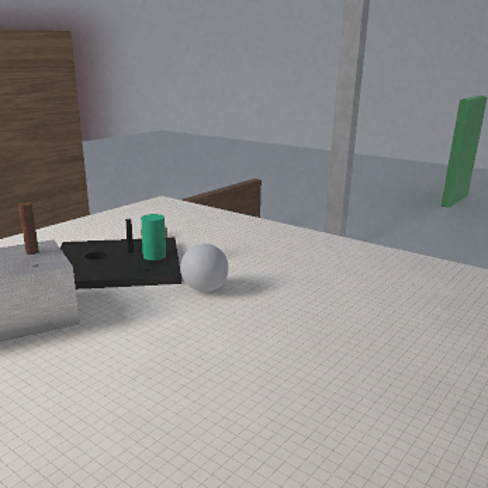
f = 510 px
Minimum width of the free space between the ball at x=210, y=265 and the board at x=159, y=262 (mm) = 11
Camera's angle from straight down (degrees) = 70
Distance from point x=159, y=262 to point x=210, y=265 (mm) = 121
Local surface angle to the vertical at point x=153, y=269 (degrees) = 90
